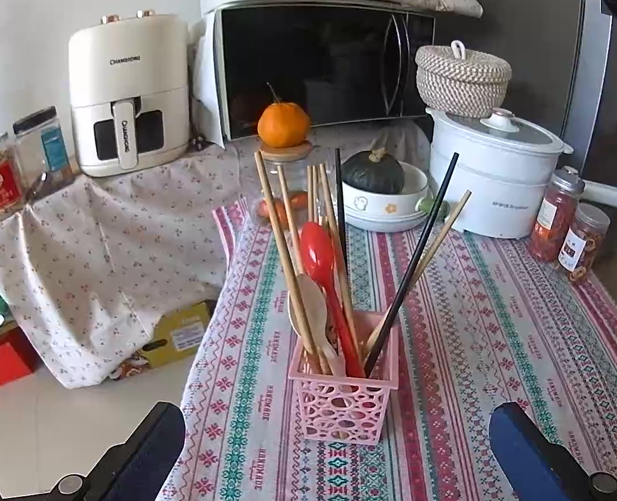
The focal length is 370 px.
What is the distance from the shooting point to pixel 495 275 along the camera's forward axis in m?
0.495

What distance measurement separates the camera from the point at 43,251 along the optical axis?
1.848ft

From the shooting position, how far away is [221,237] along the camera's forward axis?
73.5cm

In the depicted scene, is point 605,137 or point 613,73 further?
point 605,137

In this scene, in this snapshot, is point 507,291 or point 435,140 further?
point 435,140

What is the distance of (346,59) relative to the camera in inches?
25.61

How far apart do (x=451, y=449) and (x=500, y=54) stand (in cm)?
86.9

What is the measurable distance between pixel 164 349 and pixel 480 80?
31.43 inches

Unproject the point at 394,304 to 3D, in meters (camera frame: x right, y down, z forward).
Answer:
(0.067, 0.042, 0.280)

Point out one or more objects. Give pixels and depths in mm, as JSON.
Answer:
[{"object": "pale wooden spoon", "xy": [308, 304], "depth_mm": 277}, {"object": "red spoon", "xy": [319, 256], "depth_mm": 281}, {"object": "orange", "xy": [283, 125], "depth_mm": 535}, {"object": "pink lattice utensil basket", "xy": [346, 401], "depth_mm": 261}]

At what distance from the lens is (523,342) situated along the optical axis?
0.385 meters

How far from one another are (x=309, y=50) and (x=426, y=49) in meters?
0.207

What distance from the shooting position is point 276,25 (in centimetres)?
55.0

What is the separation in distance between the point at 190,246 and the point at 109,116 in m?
0.320

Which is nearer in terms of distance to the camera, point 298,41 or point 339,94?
point 298,41

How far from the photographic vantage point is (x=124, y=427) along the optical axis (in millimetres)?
626

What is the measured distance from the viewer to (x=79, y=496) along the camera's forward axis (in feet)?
0.183

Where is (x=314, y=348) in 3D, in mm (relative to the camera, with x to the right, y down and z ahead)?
(4, 74, 269)
